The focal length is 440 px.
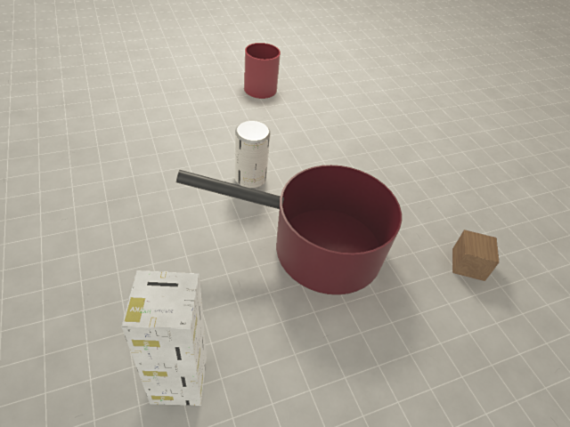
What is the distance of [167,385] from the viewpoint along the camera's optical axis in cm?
54.2

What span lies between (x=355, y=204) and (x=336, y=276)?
0.188 m

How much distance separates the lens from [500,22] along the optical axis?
1.580 m

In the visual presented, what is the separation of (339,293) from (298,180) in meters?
0.206

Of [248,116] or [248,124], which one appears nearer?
[248,124]

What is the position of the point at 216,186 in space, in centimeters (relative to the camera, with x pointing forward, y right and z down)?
(69.6, -10.8, -4.3)

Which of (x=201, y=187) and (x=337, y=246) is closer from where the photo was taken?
(x=201, y=187)

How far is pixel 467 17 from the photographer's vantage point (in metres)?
1.584

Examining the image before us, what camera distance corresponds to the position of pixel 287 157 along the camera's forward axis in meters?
0.961

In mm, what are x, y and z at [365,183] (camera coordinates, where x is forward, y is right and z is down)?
(788, 144, -53)

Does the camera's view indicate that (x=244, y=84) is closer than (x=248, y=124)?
No

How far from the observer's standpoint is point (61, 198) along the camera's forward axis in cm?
82.1

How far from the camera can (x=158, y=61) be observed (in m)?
1.181

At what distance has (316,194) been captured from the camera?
0.825 m

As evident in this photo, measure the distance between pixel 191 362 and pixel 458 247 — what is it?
1.720ft

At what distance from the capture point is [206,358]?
632 millimetres

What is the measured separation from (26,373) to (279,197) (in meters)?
0.437
